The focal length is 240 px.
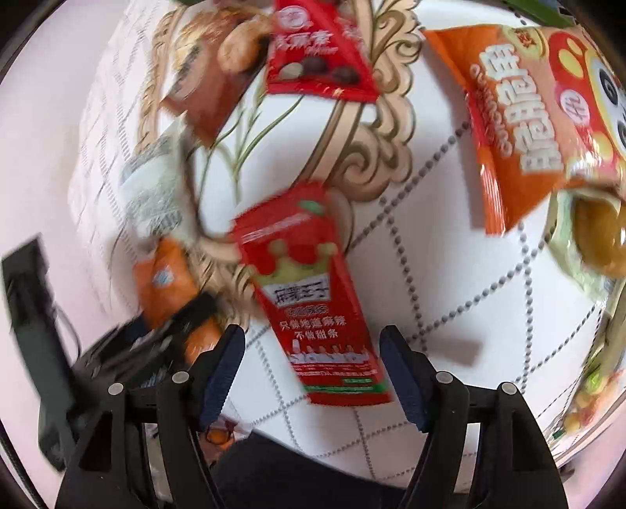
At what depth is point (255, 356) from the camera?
15.5cm

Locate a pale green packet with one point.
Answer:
(595, 235)

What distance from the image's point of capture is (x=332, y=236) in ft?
0.309

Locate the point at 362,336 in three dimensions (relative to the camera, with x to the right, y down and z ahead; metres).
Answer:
(0.023, 0.032, 0.105)

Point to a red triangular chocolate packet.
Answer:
(317,55)

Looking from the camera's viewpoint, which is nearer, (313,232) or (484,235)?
(484,235)

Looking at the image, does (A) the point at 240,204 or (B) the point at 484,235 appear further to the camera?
(A) the point at 240,204

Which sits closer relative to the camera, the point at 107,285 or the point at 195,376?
the point at 195,376

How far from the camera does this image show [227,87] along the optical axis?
0.098 meters

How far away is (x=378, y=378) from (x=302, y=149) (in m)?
0.114

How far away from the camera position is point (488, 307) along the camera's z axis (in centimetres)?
7.6

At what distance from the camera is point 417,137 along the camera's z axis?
2.96 inches

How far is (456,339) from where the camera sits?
0.277 ft

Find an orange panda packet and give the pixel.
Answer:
(540,118)

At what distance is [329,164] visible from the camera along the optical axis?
0.301 feet

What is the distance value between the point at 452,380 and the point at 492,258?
4.6 cm

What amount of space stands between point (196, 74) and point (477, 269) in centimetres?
18.3

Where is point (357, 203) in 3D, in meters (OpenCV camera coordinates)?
(0.018, -0.024, 0.092)

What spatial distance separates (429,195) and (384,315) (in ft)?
0.172

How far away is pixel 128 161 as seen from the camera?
0.161m
